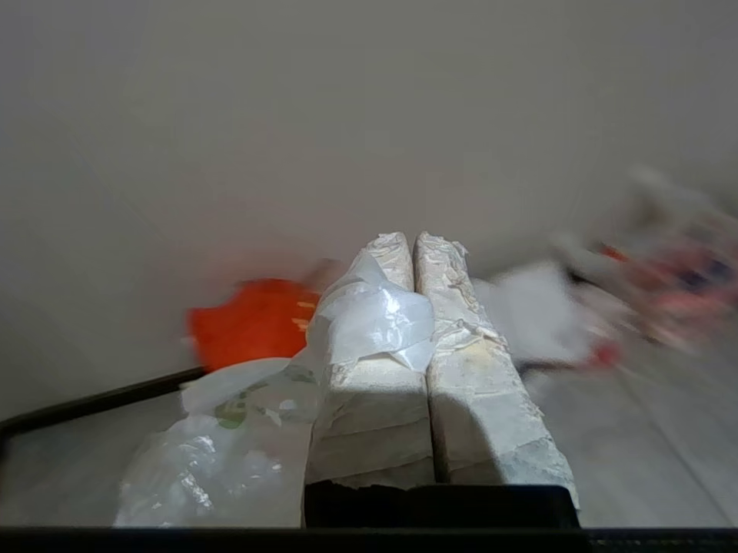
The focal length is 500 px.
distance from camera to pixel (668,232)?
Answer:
About 38.5 inches.
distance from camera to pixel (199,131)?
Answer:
About 26.3 inches.
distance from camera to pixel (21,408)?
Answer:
About 37.4 inches.
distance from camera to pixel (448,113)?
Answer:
About 29.9 inches.
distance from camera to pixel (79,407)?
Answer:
About 38.9 inches.
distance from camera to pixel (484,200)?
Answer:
About 36.0 inches.
